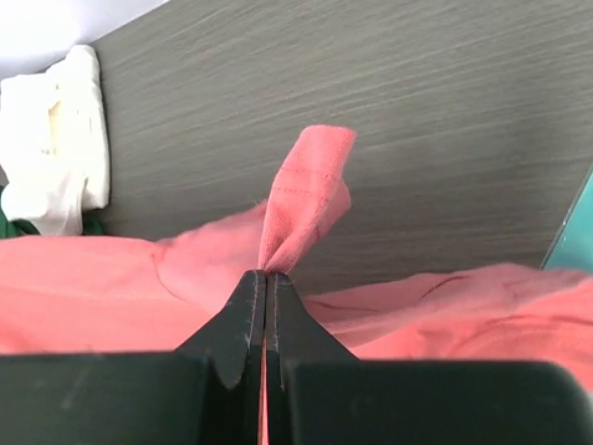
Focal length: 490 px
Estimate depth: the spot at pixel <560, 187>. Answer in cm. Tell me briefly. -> The depth is 30.3cm.
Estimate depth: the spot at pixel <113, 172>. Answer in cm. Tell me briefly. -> The depth is 58.5cm.
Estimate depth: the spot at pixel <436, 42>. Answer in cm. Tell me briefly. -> The depth is 35.0cm.
